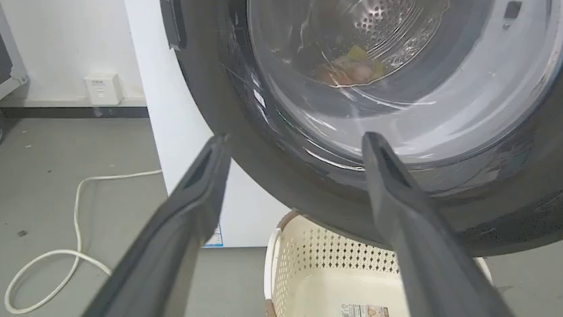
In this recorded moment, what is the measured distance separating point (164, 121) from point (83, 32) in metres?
0.71

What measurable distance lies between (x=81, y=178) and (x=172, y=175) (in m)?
0.48

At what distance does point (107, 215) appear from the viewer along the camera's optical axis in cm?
78.6

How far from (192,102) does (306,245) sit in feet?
1.06

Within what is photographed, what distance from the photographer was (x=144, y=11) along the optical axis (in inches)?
15.39

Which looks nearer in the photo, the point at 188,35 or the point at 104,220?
the point at 188,35

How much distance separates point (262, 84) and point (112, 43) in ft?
2.53

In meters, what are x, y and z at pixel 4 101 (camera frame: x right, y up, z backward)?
(-0.927, 0.190, -1.104)

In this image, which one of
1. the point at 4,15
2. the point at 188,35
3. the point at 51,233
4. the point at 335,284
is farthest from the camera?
the point at 4,15

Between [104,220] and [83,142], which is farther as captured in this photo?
[83,142]

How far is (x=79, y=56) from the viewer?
1010mm

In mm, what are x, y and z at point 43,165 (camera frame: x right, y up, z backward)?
(-660, -20, -940)

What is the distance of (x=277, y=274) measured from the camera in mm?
509

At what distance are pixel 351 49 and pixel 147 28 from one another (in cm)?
27.1

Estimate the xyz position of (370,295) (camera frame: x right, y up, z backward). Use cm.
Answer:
(16.0, -24.5, -61.0)

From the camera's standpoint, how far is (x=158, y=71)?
0.44 m

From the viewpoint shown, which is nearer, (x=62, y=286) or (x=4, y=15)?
(x=62, y=286)

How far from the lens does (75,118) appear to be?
113.5 cm

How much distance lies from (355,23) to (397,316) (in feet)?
1.60

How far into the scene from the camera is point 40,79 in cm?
106.1

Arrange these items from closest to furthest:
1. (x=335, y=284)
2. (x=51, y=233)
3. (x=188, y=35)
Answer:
(x=188, y=35)
(x=335, y=284)
(x=51, y=233)

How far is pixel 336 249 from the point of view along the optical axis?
2.040 feet

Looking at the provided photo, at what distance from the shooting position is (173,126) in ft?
1.62
